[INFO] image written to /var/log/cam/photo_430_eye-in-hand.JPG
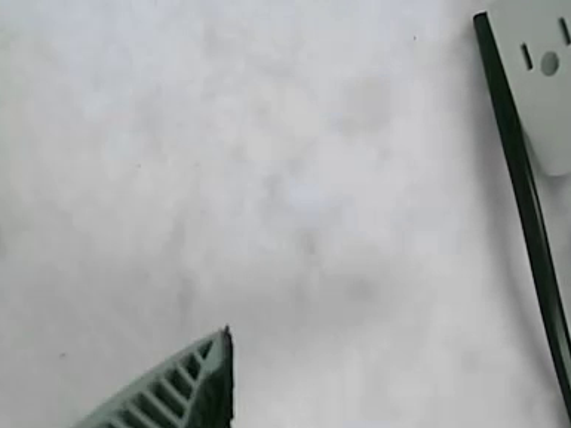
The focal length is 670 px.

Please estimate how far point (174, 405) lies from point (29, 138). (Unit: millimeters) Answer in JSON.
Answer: {"result_mm": 88}
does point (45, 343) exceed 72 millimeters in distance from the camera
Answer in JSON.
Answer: {"result": true}
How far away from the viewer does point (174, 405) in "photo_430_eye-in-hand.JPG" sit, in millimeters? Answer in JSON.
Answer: {"result_mm": 103}
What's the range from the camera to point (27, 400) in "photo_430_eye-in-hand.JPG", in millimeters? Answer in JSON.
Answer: {"result_mm": 155}
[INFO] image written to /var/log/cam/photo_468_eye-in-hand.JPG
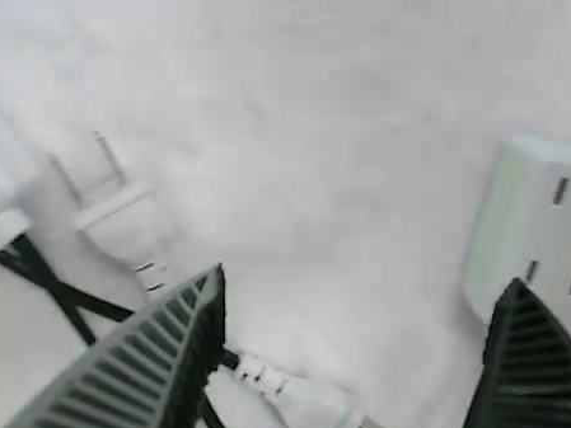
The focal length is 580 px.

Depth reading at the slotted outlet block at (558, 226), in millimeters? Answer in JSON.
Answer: {"result_mm": 161}
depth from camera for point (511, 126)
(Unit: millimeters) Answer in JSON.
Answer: {"result_mm": 149}
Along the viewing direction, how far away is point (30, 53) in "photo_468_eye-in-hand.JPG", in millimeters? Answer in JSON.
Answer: {"result_mm": 135}
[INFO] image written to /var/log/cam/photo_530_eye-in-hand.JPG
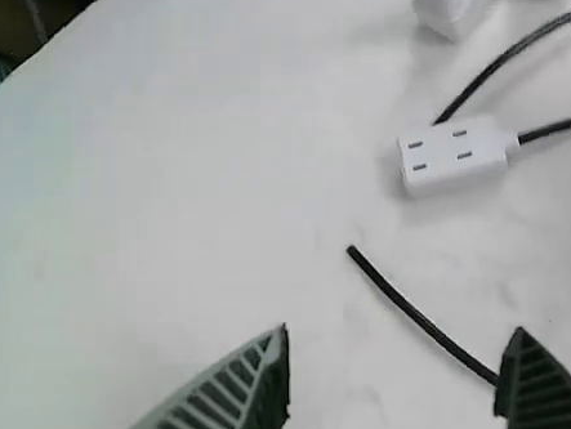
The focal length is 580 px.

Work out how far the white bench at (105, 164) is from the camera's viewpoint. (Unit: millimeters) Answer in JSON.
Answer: {"result_mm": 354}
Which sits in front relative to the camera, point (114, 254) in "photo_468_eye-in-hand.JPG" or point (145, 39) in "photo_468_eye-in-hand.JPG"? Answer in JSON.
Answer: {"result": "point (145, 39) in \"photo_468_eye-in-hand.JPG\""}
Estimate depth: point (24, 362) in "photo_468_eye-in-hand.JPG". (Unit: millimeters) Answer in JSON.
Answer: {"result_mm": 173}
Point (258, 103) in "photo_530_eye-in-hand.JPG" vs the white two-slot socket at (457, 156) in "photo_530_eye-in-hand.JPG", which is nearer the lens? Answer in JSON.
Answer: {"result": "white two-slot socket at (457, 156) in \"photo_530_eye-in-hand.JPG\""}
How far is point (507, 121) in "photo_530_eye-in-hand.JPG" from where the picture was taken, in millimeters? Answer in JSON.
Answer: {"result_mm": 263}
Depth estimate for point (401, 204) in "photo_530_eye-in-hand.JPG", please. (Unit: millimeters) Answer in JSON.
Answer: {"result_mm": 276}
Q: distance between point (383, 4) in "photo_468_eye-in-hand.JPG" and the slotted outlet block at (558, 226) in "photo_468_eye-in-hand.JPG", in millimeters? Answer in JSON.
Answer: {"result_mm": 77}
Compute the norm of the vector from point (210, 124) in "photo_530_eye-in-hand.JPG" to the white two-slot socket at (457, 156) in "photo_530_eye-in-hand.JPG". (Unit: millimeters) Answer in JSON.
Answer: {"result_mm": 139}
